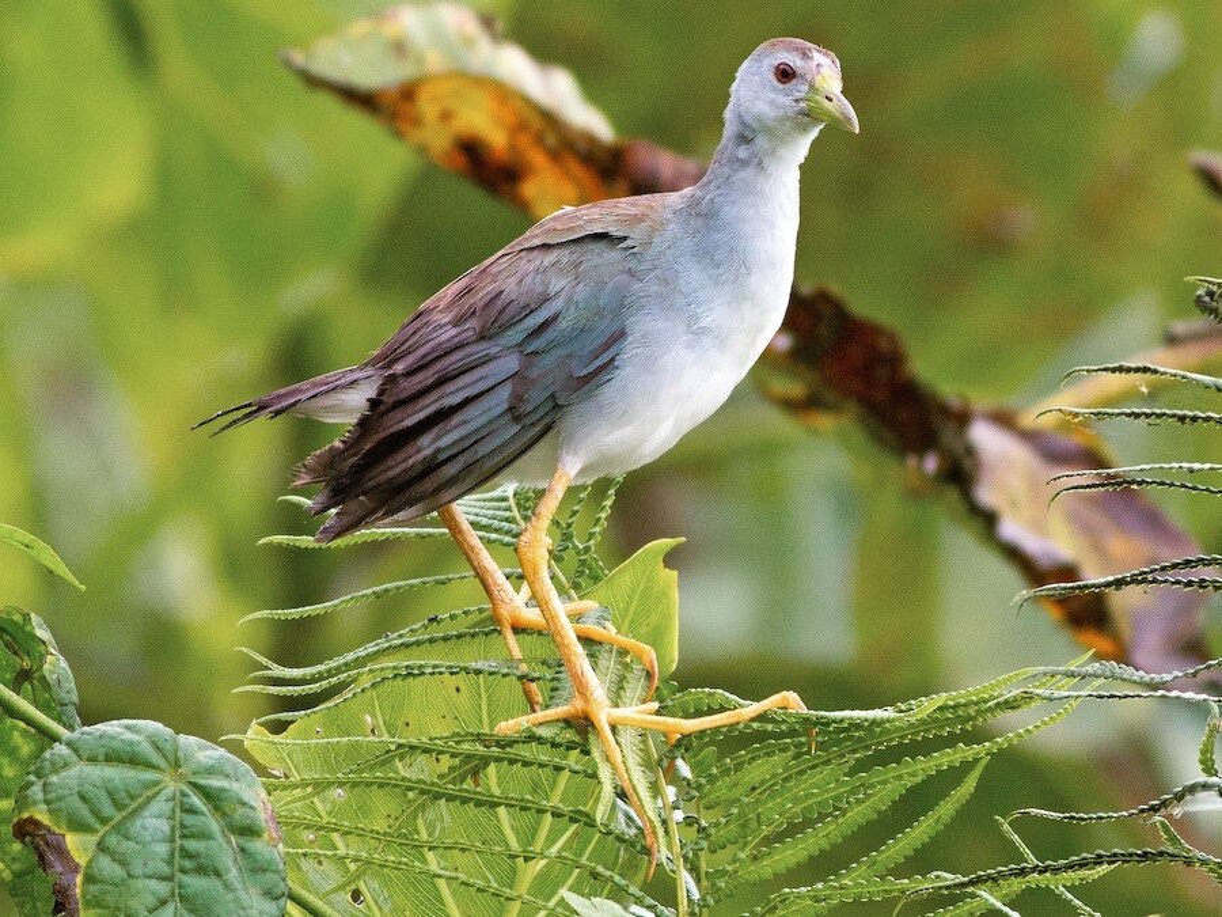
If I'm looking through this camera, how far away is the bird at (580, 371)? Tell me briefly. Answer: The estimated depth of the bird at (580, 371) from the camera is 68.7 cm.
